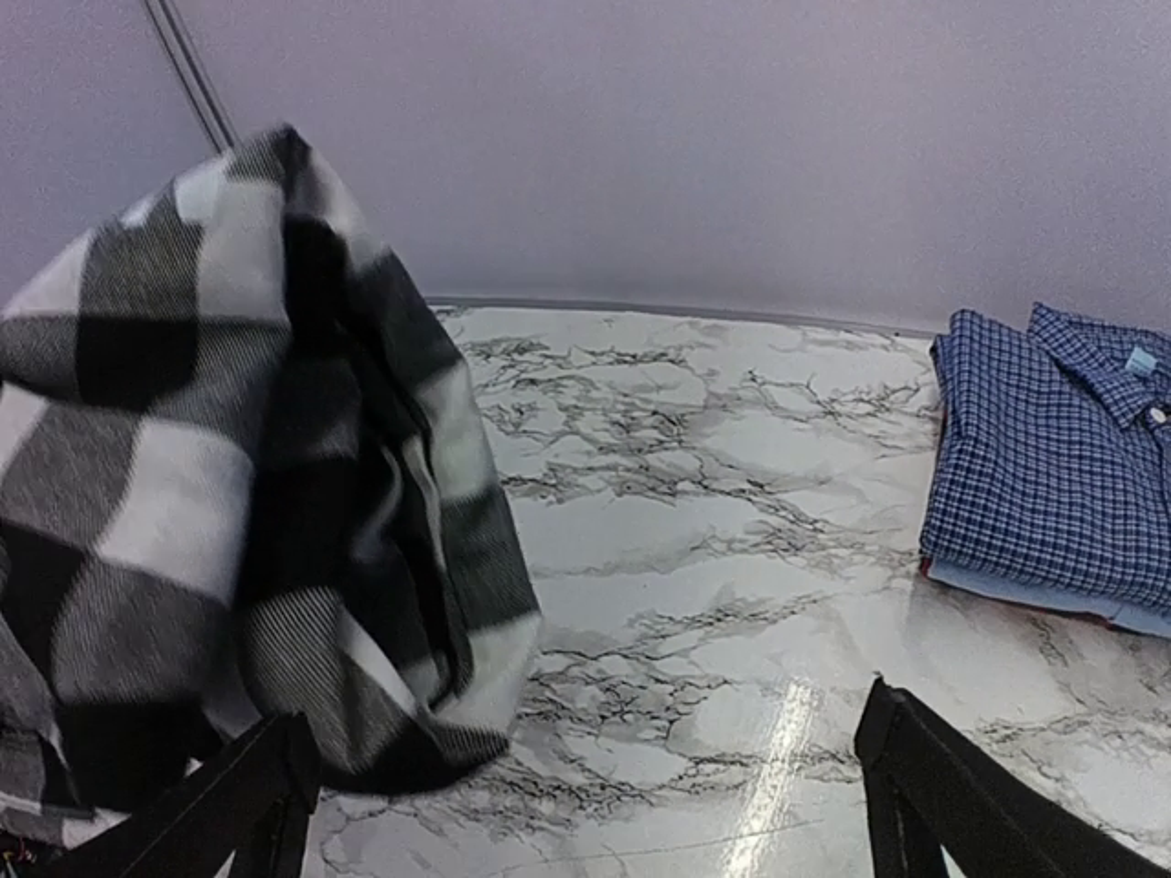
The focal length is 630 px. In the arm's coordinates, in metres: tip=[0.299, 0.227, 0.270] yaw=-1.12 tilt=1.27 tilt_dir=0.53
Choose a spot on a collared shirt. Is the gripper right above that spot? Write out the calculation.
Collared shirt: pixel (1052, 450)
Where the gripper would land: below the image
Offset right in the image ≈ 0.240 m
Offset up in the image ≈ 0.166 m
Image right, in the arm's axes = (cos(yaw), sin(yaw)) = (cos(-1.12), sin(-1.12)) = (0.436, -0.900)
Image up, in the arm's axes = (-sin(yaw), cos(yaw)) = (0.900, 0.436)
Move = offset right × image right + offset up × image up = 0.240 × (0.436, -0.900) + 0.166 × (0.900, 0.436) = (0.254, -0.144) m
New position = tip + move = (0.299, 0.227) + (0.254, -0.144) = (0.553, 0.083) m
Length of the move = √(0.254² + (-0.144)²) = 0.292 m
Lined up (within 0.02 m)? 0.292 ≥ 0.02, so no
